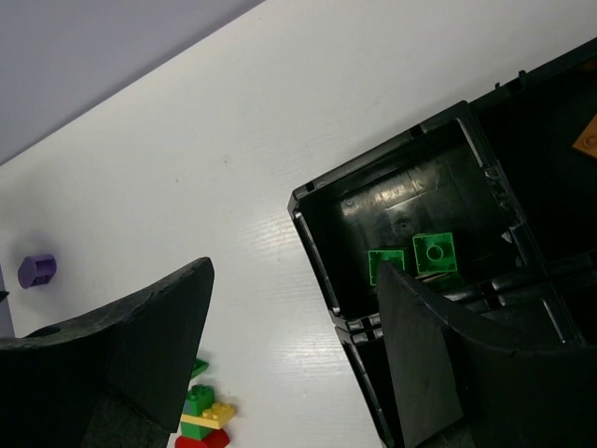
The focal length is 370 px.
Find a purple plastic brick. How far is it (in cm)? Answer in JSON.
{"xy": [38, 268], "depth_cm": 57.6}
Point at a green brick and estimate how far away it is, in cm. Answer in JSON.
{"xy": [434, 247], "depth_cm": 30.4}
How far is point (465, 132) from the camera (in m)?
0.23
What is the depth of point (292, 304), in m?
0.40
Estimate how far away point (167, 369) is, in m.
0.10
